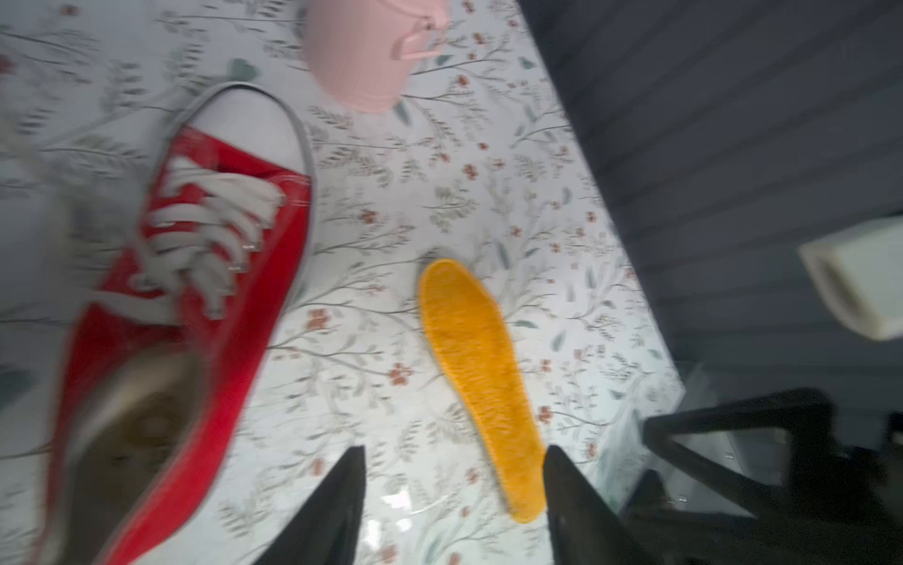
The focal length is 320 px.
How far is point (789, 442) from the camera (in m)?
0.15
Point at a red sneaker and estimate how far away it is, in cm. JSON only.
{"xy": [170, 336], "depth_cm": 14.4}
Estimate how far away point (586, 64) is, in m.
0.46
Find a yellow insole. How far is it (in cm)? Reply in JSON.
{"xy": [468, 338], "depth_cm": 28.1}
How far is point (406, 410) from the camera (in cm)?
25.3
